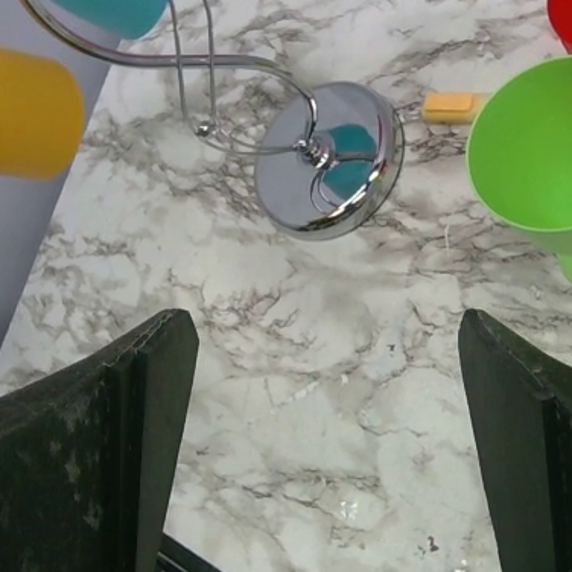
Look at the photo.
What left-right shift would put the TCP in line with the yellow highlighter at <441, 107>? Looks like 83 mm to the right.
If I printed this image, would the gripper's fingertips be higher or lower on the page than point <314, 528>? In the image, the gripper's fingertips appear higher than point <314, 528>.
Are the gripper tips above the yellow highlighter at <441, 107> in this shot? No.
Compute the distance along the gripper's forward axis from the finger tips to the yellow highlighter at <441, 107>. About 310 mm.
